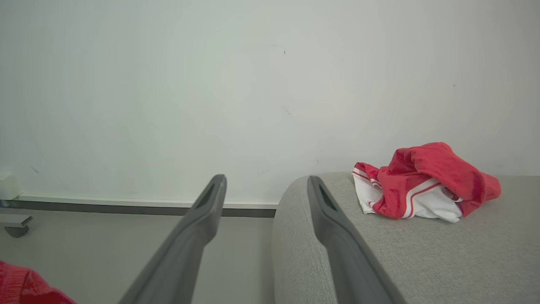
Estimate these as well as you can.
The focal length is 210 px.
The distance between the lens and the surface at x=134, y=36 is 55 cm.
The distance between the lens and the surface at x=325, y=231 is 8 cm.
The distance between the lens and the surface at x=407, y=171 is 34 cm.
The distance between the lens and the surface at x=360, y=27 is 55 cm.
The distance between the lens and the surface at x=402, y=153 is 35 cm.
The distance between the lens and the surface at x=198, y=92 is 62 cm.
